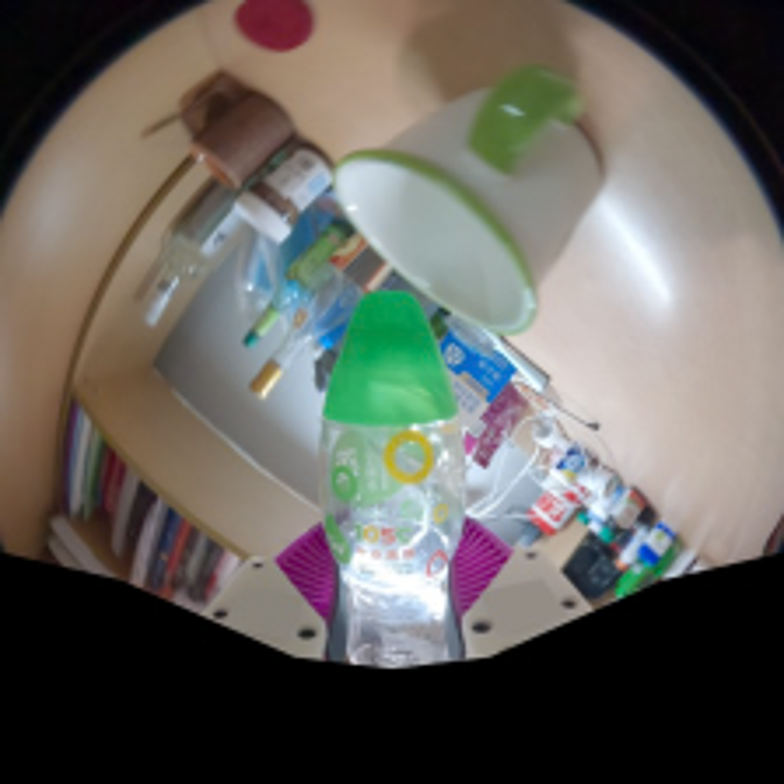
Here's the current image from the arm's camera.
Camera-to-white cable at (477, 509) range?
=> around 30.2 inches
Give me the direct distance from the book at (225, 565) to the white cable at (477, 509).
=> around 25.0 inches
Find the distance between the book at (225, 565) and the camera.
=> around 14.8 inches
